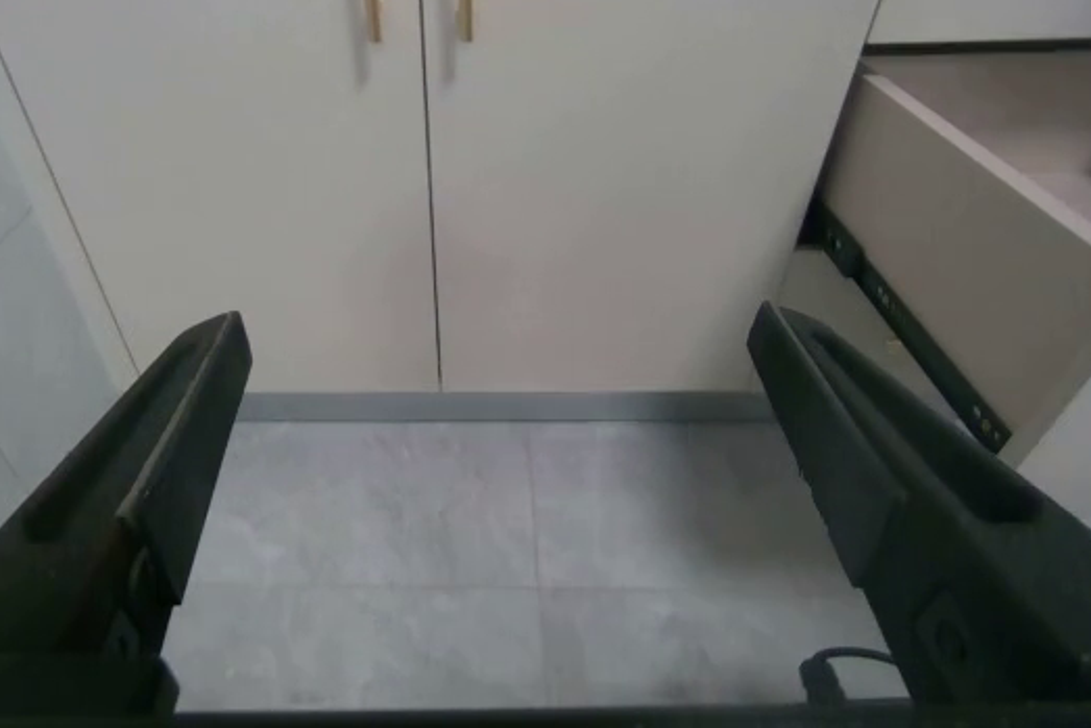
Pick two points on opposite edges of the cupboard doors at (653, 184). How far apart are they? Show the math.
Actual size ≈ 40.5 cm
Opposite edges: (432, 184), (812, 184)
Size in the image = 812 - 432 = 380 px
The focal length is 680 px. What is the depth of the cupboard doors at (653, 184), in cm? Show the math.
Depth = focal length × actual size / size in the image = 680 × 40.5 / 380 = 72.5 cm
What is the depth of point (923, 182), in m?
0.562
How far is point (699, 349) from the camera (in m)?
0.871
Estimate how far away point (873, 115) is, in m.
0.630
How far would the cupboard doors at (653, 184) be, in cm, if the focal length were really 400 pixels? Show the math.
Depth = focal length × actual size / size in the image = 400 × 40.5 / 380 = 42.6 cm
